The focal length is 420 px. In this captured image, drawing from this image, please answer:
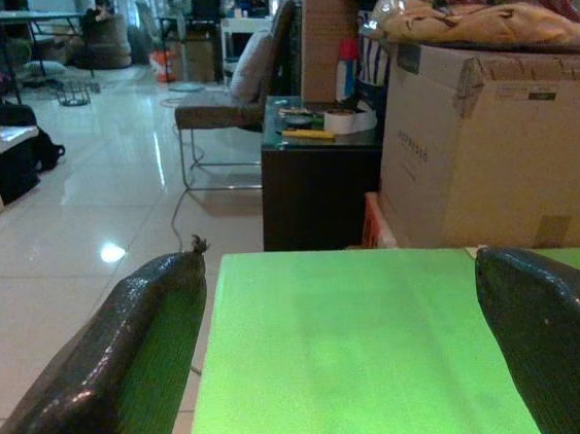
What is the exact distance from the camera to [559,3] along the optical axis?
0.531 metres

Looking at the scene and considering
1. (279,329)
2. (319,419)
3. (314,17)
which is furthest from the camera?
(314,17)

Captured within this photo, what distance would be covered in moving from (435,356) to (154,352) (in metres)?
0.372

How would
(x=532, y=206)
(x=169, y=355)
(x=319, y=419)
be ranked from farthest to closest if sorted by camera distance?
(x=532, y=206), (x=319, y=419), (x=169, y=355)

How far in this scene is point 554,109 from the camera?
0.490 m

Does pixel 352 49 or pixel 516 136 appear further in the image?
pixel 352 49

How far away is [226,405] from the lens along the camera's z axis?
0.344 m

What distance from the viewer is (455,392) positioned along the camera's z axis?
0.350m

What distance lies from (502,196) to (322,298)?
0.280 m

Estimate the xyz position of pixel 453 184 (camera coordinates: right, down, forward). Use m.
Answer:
(0.212, -0.042, 0.533)

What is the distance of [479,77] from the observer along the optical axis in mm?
474

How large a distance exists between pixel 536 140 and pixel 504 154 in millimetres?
42

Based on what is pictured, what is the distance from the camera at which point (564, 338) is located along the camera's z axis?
0.224 feet

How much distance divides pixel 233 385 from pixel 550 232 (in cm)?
47.8

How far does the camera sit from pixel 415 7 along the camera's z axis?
2.070 feet

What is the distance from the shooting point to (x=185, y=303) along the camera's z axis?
8.6cm

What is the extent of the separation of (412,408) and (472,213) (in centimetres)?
30.6

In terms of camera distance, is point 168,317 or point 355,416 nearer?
point 168,317

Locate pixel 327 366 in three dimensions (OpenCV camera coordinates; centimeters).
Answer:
(3.4, 13.6, 38.0)

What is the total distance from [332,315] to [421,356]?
0.101 meters

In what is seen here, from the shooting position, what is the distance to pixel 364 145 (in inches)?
36.94

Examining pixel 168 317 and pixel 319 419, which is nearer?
pixel 168 317

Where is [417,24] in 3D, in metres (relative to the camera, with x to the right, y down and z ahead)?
(0.195, -0.295, 0.630)
